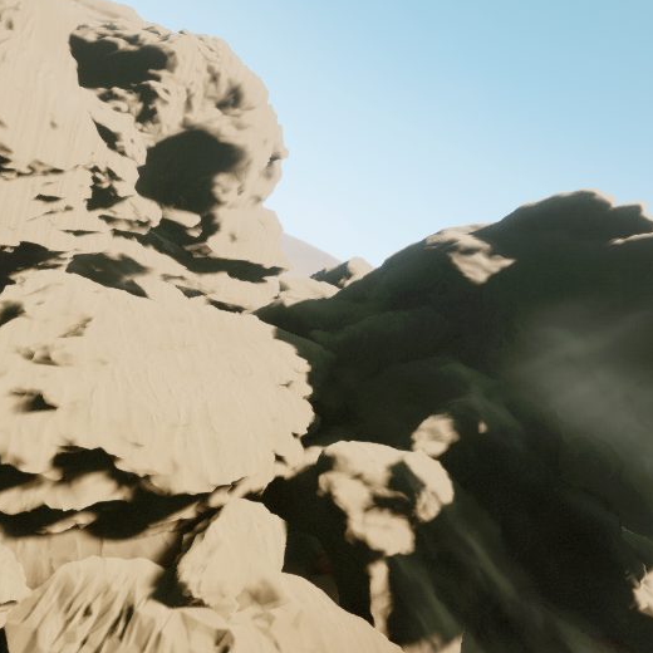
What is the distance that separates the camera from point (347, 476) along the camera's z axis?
2603 centimetres

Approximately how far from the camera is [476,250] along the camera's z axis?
149ft

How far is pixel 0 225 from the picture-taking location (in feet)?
163

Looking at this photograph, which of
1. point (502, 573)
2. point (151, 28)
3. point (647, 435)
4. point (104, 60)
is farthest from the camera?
point (151, 28)

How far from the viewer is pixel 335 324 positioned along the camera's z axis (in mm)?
52195

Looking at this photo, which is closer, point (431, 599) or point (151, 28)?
point (431, 599)

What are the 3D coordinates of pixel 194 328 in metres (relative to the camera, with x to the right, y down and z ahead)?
(-12.23, 0.35, 37.79)

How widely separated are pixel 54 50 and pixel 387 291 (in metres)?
56.4

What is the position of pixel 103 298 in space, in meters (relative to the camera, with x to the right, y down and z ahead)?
(-19.83, -2.34, 36.76)

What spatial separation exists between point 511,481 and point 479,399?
22.4 ft

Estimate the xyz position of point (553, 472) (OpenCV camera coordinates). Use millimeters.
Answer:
(19457, 12627, 33067)

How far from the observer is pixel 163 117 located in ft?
220

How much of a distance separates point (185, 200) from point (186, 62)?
2343 cm

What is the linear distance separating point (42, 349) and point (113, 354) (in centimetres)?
479

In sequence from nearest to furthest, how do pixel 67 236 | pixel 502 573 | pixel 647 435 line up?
pixel 502 573 → pixel 647 435 → pixel 67 236

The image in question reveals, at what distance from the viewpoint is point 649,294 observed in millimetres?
39183

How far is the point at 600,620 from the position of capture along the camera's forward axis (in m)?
29.5

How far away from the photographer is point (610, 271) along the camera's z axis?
135 feet

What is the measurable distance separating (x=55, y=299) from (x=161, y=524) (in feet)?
72.6

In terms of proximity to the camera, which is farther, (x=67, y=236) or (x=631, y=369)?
(x=67, y=236)

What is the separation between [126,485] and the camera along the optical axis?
23.6 metres

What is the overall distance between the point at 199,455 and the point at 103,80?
6423 cm

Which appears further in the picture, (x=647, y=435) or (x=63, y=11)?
(x=63, y=11)
